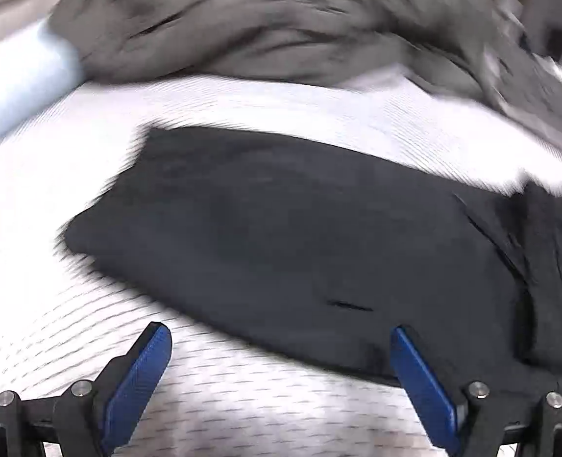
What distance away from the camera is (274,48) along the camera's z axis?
54.3cm

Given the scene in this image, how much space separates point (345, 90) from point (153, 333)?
57.9 centimetres

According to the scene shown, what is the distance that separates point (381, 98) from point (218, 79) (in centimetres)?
33.0

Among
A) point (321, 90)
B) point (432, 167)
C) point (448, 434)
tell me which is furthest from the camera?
point (321, 90)

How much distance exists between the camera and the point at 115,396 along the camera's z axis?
67 mm

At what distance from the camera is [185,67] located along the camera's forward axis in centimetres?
55.3

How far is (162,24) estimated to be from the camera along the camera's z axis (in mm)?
514

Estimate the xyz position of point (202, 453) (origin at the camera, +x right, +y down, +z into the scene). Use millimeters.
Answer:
(-41, 115, 121)

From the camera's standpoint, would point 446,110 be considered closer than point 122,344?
No

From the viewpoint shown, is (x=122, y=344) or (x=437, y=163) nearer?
(x=122, y=344)

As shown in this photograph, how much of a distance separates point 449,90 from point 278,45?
419 millimetres

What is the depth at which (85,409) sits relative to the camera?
59 mm

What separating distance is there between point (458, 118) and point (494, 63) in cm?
29.9

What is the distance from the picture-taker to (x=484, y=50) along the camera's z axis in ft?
1.860

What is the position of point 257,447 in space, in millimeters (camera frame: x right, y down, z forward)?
(-12, 113, 127)

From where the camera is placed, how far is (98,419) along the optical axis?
0.191 feet

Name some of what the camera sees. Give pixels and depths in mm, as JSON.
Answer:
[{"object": "white patterned bed cover", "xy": [239, 450], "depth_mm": 125}]

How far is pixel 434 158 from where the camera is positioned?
0.405 metres
